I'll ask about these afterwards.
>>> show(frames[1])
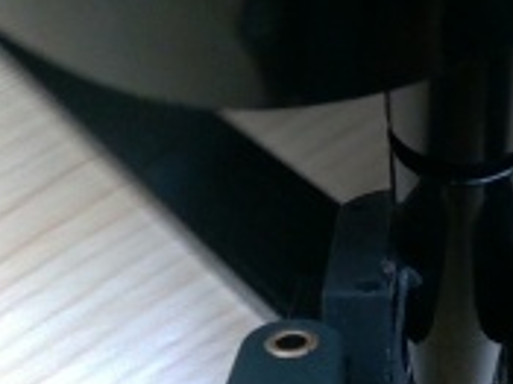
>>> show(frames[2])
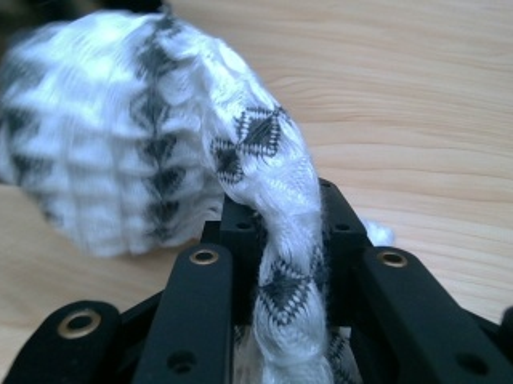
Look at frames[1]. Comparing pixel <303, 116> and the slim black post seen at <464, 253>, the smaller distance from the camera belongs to the slim black post seen at <464, 253>.
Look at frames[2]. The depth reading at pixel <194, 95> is 8.3 cm.
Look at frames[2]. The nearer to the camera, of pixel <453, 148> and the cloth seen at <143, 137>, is the cloth seen at <143, 137>.
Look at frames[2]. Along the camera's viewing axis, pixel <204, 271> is 6.8 cm out.
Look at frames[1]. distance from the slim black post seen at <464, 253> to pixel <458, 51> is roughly 3.7 cm
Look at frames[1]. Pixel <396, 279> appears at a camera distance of 7.9 cm.
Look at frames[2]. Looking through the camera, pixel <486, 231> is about 14.7 cm away.
